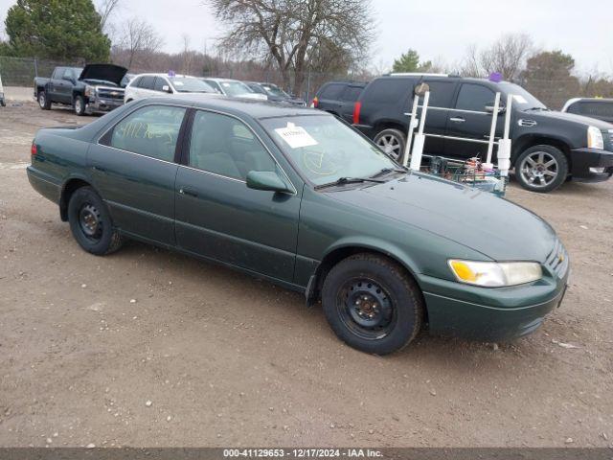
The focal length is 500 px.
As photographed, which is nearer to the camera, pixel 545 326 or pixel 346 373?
pixel 346 373

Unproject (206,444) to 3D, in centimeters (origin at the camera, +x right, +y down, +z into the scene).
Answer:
(-50, 107, 250)

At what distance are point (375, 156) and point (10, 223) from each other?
410 centimetres

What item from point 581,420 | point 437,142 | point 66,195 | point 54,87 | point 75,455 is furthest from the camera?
point 54,87

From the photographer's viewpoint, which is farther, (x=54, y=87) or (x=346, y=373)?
(x=54, y=87)

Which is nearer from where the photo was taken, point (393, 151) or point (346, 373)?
point (346, 373)

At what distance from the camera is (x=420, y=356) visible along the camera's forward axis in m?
3.35

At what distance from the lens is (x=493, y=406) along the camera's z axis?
290 centimetres

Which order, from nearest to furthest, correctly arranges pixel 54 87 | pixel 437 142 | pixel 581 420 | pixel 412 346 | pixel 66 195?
pixel 581 420 < pixel 412 346 < pixel 66 195 < pixel 437 142 < pixel 54 87

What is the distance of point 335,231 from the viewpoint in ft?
10.7

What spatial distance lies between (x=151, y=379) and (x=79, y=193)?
2440mm

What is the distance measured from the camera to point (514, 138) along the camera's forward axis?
28.9 ft

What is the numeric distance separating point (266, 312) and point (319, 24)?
25.6m

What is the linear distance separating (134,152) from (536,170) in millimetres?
7054

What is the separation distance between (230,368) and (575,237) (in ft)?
16.3

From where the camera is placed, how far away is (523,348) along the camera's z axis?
3.53 meters

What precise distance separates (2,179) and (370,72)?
90.0ft

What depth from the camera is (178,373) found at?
3037mm

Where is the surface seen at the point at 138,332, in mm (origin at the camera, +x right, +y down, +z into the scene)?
(-1164, 706, 3471)

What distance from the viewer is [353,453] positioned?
2486 mm

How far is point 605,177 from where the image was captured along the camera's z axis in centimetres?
852

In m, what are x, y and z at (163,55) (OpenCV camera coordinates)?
(-16.20, -19.78, 56.72)

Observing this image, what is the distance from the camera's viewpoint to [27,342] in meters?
3.27
